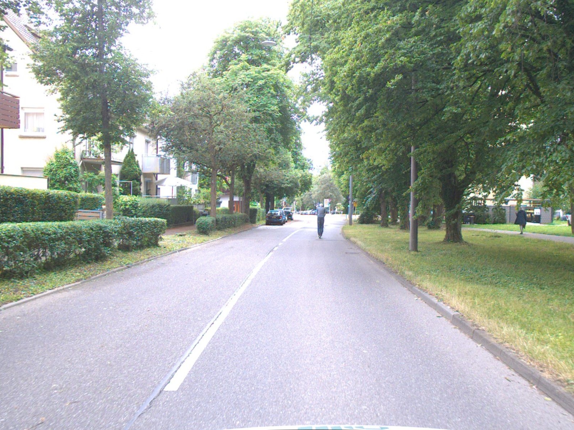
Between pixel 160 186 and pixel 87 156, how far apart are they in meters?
23.6

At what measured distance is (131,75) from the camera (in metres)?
15.4

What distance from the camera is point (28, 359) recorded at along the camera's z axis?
19.6 feet

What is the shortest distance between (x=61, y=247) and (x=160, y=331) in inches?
226

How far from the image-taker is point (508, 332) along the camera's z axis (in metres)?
6.44

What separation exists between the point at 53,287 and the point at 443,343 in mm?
7209

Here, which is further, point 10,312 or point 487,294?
point 487,294

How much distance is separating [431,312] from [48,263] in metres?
7.94

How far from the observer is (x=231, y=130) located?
34.1 meters

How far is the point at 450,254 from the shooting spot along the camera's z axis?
738 inches

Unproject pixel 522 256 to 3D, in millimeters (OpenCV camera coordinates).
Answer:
(7950, 1323, 19262)

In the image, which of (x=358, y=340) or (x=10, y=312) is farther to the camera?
(x=10, y=312)

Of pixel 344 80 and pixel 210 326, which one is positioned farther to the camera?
pixel 344 80

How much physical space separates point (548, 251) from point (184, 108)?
63.2 ft

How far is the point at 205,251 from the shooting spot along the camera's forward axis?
20.4 metres

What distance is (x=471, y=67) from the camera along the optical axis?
39.0ft

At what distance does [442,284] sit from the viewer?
1071 centimetres

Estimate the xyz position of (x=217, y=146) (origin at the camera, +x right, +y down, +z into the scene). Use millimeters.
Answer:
(-3785, -3566, 31621)

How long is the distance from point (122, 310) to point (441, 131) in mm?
14673

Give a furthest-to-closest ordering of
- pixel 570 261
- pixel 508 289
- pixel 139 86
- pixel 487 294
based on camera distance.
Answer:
pixel 570 261 > pixel 139 86 > pixel 508 289 > pixel 487 294

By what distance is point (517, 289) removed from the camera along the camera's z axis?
10114 mm

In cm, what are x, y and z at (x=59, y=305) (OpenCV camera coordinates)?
(-351, 134, 912)

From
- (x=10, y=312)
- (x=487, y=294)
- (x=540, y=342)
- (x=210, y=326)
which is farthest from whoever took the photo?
(x=487, y=294)
